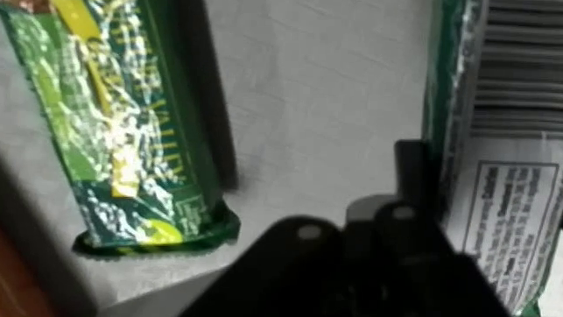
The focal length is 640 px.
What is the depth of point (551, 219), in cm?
15.0
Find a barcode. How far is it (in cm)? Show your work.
Position in the image: (542, 31)
Edge pixels: (528, 138), (545, 1)
Apparent span = sqrt((545 - 528)^2 + (138 - 1)^2) = 138 px
True span ≈ 3.0 cm
Depth = focal length * true span / apparent span = 640 * 3.0 / 138 = 13.9 cm
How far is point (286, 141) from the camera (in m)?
0.218
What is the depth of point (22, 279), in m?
0.222
